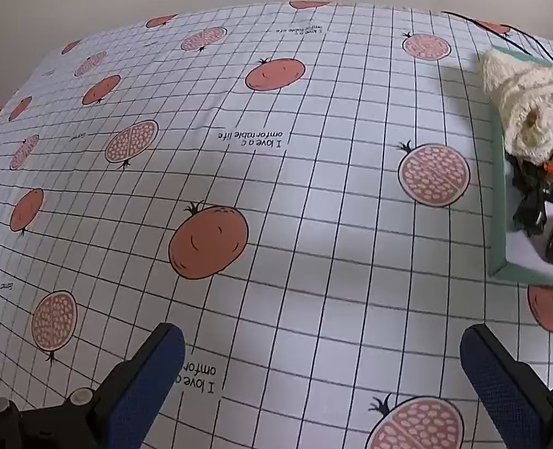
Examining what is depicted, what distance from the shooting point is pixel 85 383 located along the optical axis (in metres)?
0.225

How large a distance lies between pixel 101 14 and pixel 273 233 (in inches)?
28.10

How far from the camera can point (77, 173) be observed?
0.351 metres

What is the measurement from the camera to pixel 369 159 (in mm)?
276

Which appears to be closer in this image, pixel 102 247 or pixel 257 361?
pixel 257 361

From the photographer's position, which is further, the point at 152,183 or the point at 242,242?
the point at 152,183

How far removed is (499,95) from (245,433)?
33.4 cm

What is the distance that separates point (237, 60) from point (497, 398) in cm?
43.1

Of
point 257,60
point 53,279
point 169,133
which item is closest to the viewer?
point 53,279

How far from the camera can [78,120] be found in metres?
0.413

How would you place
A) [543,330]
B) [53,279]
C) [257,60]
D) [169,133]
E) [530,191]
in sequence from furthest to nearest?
1. [257,60]
2. [169,133]
3. [53,279]
4. [530,191]
5. [543,330]

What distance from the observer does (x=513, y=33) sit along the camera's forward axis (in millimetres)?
348

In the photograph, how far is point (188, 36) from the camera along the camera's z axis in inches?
18.21

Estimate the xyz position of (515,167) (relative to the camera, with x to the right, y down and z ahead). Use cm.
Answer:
(19.8, -5.0, 22.3)

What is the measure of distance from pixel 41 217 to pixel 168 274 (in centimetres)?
21.9

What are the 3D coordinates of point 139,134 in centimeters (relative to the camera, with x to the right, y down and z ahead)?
(-16.4, -10.5, 35.7)

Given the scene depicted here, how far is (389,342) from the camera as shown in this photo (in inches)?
7.92

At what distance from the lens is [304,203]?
26.6 centimetres

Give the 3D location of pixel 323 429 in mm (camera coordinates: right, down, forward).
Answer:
(26, 131, 182)

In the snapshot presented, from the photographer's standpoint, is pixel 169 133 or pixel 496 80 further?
pixel 169 133

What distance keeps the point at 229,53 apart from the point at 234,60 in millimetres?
26

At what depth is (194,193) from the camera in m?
0.294

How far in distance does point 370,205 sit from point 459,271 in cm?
8.6
